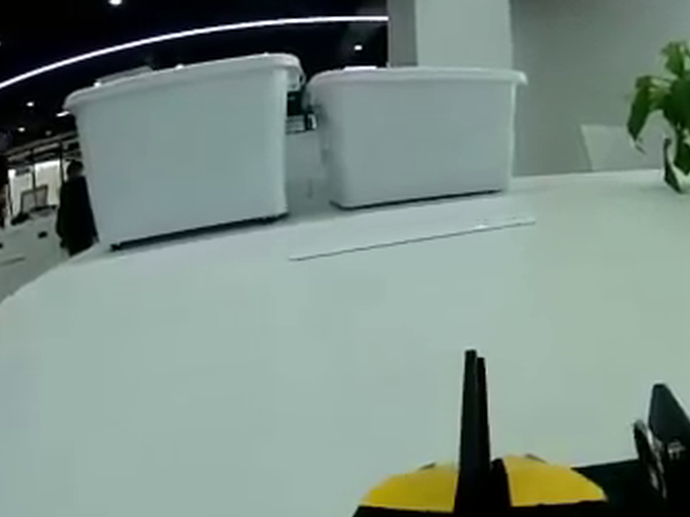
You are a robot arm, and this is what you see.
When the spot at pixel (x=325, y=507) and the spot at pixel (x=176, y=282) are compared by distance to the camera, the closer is the spot at pixel (x=325, y=507).
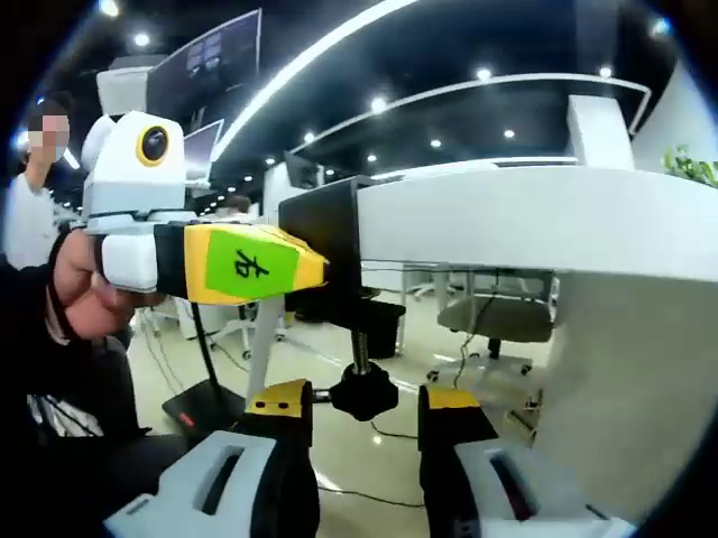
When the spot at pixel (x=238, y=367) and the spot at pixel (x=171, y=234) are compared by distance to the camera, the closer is the spot at pixel (x=171, y=234).
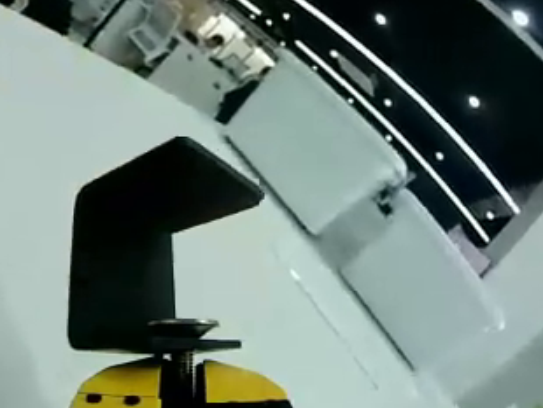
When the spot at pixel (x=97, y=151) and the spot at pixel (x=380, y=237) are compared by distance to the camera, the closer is the spot at pixel (x=97, y=151).
